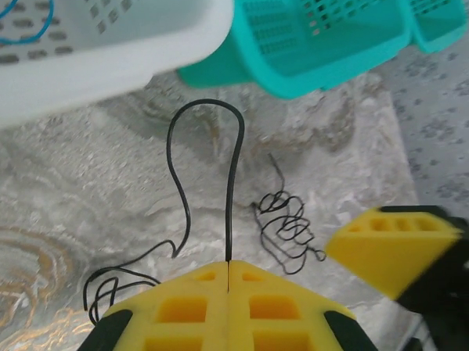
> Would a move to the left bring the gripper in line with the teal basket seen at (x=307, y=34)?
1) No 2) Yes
1
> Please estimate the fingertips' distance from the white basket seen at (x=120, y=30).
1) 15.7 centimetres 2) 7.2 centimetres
1
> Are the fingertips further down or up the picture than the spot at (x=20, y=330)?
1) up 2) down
1
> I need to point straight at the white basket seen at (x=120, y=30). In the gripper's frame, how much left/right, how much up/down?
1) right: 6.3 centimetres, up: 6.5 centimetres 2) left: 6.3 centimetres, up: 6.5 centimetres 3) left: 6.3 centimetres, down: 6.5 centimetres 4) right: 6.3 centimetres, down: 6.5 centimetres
2
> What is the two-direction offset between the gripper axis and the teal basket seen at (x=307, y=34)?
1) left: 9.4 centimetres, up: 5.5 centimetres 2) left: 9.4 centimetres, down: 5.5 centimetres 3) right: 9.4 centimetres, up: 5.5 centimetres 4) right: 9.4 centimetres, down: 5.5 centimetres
3
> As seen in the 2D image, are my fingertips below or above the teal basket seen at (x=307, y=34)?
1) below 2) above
1
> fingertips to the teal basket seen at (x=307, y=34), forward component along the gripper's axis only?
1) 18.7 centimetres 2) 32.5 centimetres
2
